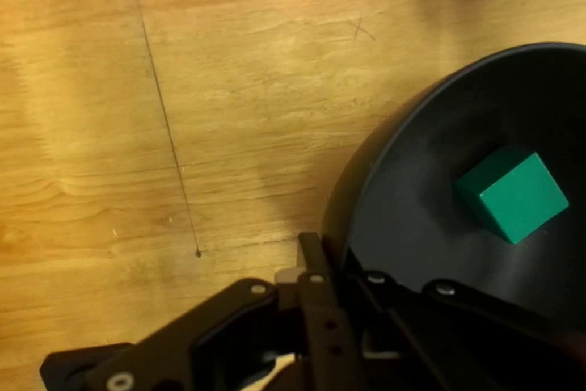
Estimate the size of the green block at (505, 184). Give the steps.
Physical size ≈ 4.0 cm
Opposite edges: (486, 157), (537, 228)
Size in the image = √((537 − 486)² + (228 − 157)²) = 87 px
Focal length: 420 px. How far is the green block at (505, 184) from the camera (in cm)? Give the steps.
Depth = focal length × physical size / size in the image = 420 × 4.0 / 87 = 19.3 cm
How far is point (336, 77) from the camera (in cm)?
23.9
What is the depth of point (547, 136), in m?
0.19
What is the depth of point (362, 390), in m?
0.07
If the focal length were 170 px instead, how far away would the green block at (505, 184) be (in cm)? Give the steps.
Depth = focal length × physical size / size in the image = 170 × 4.0 / 87 = 7.8 cm
